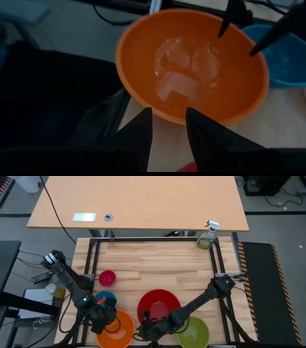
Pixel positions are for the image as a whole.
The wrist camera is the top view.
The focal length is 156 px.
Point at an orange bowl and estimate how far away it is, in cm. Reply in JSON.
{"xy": [191, 62], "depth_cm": 30.4}
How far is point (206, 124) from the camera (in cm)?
7.9
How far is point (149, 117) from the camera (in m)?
0.09
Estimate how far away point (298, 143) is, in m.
0.26
